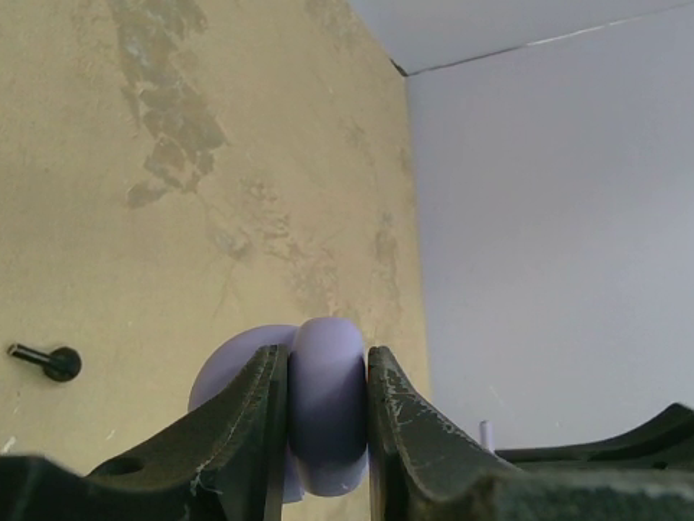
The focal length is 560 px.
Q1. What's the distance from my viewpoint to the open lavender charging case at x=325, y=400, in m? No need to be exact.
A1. Roughly 0.13 m from the viewpoint.

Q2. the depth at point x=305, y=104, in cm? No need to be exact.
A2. Close to 55 cm.

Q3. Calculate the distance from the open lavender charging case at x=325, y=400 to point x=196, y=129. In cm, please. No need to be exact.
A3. Around 30 cm.

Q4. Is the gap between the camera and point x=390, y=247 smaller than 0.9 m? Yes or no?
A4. yes

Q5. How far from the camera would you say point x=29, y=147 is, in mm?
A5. I'd say 267 mm.

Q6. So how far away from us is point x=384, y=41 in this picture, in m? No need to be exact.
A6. That's 0.83 m.

